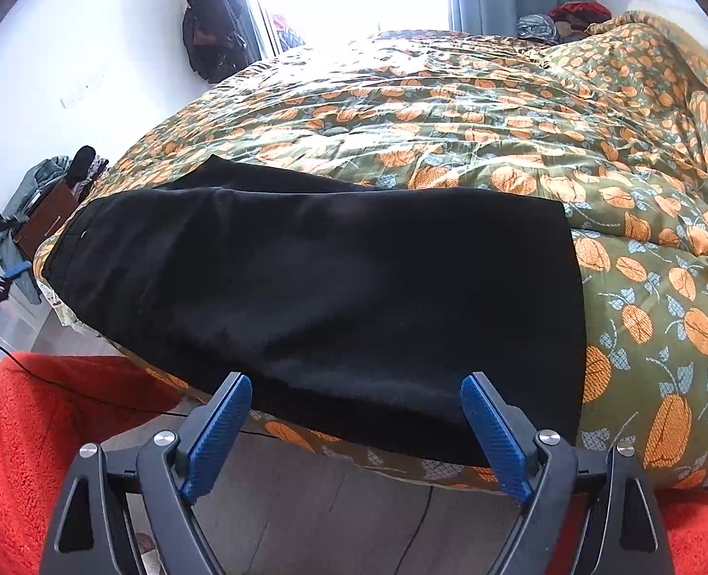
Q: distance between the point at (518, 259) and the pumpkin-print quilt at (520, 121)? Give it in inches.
Around 12.7 in
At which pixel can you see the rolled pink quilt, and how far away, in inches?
Not in this picture
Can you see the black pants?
Yes
